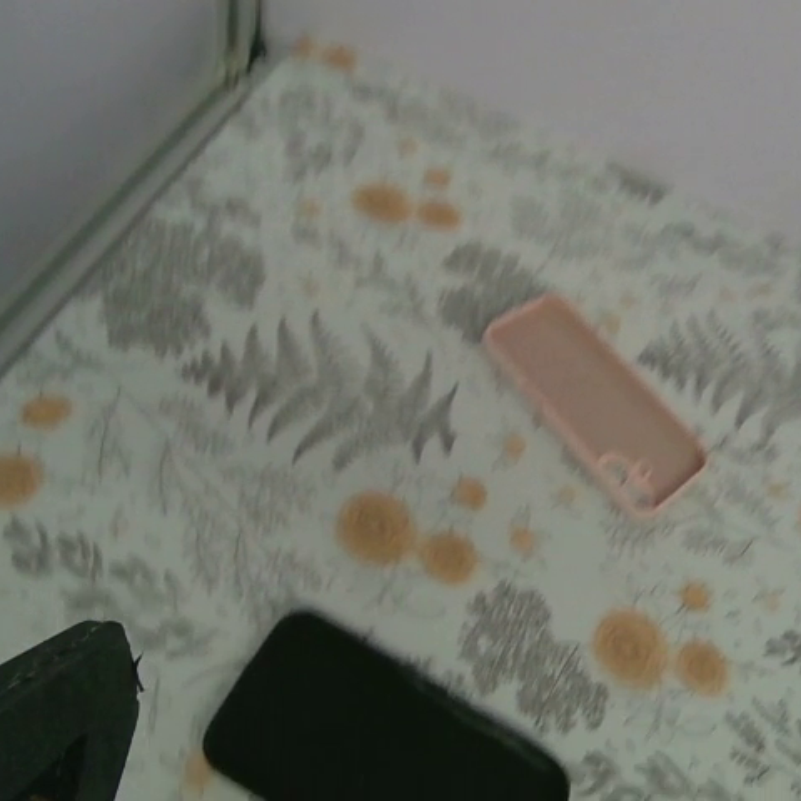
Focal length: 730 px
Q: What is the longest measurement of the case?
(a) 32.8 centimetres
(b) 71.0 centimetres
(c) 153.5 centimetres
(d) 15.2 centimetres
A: d
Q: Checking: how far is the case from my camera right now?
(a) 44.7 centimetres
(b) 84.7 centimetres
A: a
